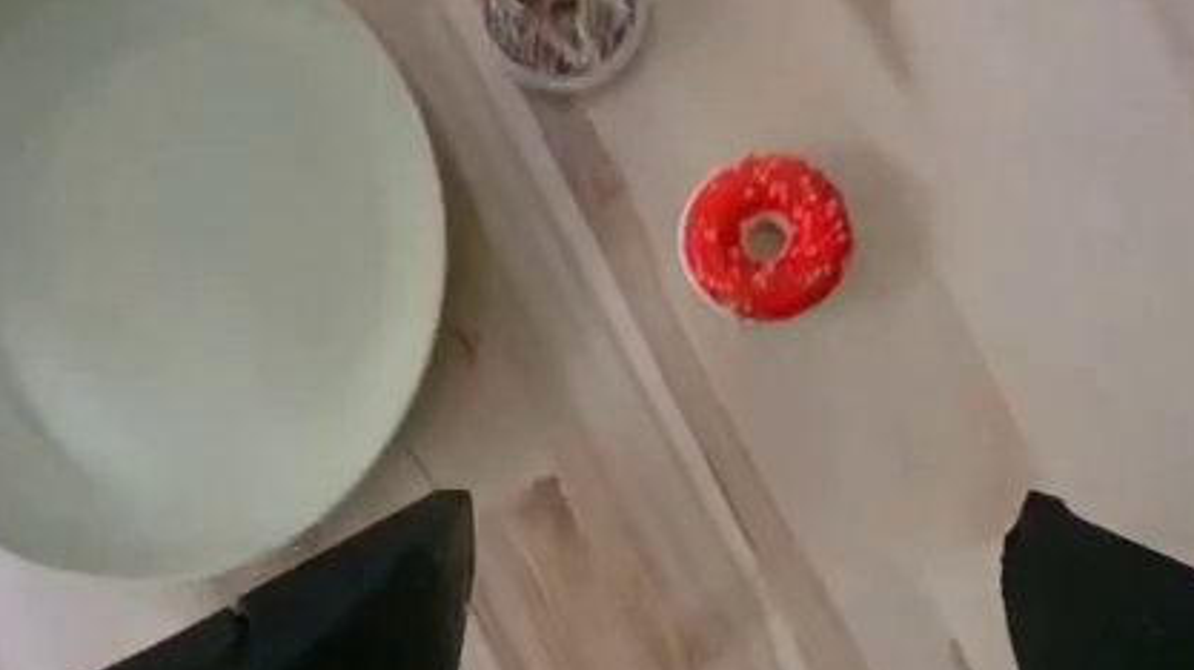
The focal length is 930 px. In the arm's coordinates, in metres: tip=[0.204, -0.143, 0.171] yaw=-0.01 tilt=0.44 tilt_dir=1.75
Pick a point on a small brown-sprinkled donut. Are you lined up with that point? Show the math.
Small brown-sprinkled donut: at (562, 1)
Where the gripper would land: (757, 489)
Gap right in the image ~ -0.059 m
Gap up in the image ~ 0.153 m
Image right, in the arm's axes = (cos(yaw), sin(yaw)) = (cos(-0.01), sin(-0.01)) = (1.000, -0.010)
Image up, in the arm's axes = (-sin(yaw), cos(yaw)) = (0.010, 1.000)
Move = gap right * image right + gap up * image up = -0.059 * (1.000, -0.010) + 0.153 * (0.010, 1.000) = (-0.057, 0.154) m
New position = tip + move = (0.204, -0.143) + (-0.057, 0.154) = (0.147, 0.011) m
Distance to move = sqrt((-0.057)**2 + 0.154**2) = 0.164 m
Lined up (within 0.02 m)? 0.164 >= 0.02, so no
